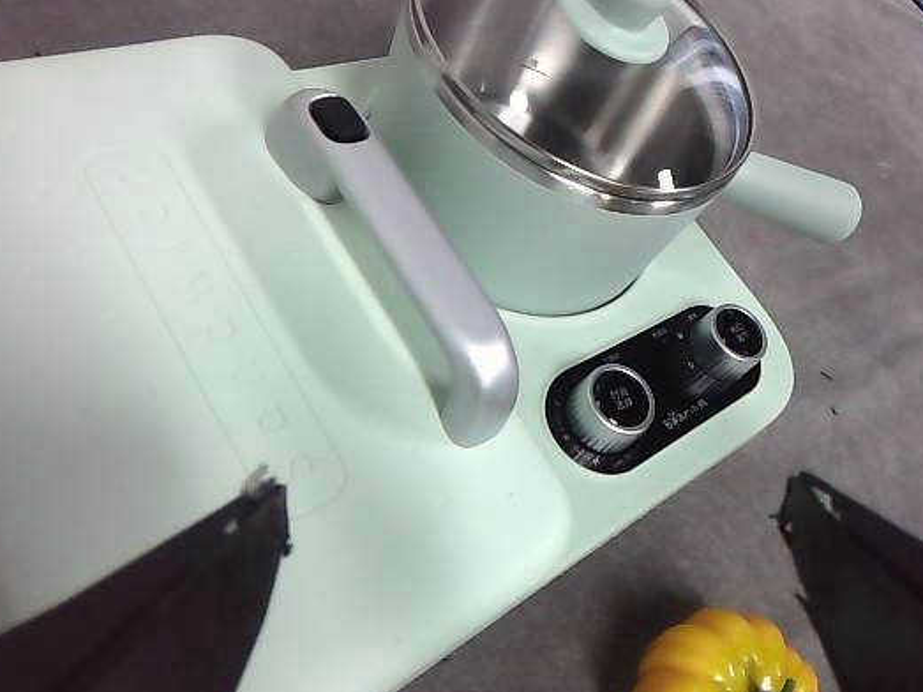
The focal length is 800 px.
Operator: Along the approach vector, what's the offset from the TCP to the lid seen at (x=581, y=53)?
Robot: 226 mm.
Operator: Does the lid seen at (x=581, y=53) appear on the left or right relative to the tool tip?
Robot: Right.
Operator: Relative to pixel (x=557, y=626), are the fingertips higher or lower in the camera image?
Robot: Higher.
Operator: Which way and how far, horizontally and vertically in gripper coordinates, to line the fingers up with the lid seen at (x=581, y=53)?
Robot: Right: 16 mm; up: 55 mm.
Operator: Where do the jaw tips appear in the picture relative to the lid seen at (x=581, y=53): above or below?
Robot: Below.
